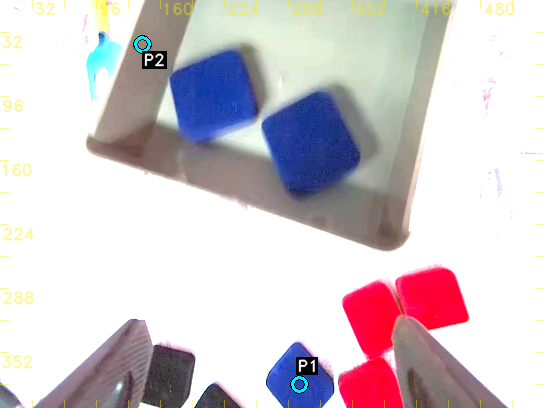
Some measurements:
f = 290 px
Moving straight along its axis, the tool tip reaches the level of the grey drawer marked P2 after sixteen centimetres.
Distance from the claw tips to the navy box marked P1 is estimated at twenty-six centimetres.
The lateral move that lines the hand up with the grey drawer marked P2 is nine centimetres left.
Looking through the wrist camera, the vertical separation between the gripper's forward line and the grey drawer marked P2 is seven centimetres up.
